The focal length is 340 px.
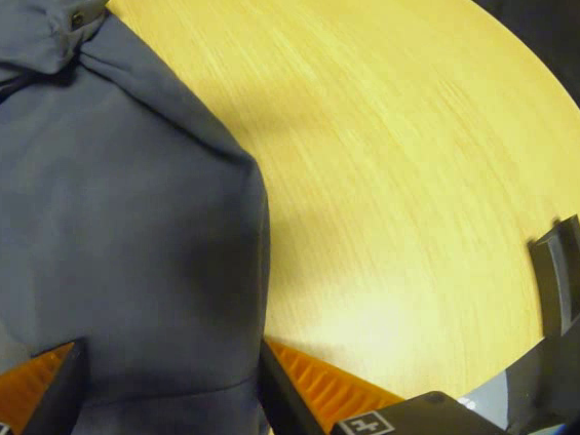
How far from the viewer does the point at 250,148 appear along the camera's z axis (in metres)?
0.183

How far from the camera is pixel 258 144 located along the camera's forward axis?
0.184 meters

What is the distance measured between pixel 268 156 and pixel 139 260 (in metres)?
0.095

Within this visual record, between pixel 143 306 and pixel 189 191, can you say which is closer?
pixel 143 306

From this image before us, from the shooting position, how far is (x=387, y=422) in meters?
0.078

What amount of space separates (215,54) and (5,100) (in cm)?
18.1

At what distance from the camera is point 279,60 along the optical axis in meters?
0.209

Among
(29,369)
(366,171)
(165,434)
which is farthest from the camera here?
(366,171)

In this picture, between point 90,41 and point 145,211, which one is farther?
point 90,41

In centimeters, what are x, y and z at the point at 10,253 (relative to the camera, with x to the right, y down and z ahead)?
(-16.0, 2.7, 14.0)

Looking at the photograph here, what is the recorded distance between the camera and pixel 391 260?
0.558 ft

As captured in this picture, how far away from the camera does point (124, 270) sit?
14.7cm

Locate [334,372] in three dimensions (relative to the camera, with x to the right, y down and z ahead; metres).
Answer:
(0.024, 0.069, 0.121)

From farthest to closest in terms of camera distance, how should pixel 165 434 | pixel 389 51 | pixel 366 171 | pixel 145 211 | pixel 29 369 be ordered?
pixel 389 51 > pixel 366 171 > pixel 145 211 > pixel 165 434 > pixel 29 369

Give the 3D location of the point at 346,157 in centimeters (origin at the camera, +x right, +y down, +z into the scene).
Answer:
(3.4, -3.8, 18.6)

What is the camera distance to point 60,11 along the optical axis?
6.11 inches

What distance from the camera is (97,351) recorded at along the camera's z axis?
13.0 cm

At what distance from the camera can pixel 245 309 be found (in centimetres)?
14.9

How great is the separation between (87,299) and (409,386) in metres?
0.182

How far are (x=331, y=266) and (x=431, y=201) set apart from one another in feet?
0.251

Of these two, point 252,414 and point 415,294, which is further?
point 415,294

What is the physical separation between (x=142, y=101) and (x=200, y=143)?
0.176 feet

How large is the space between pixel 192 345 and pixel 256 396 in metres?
0.042
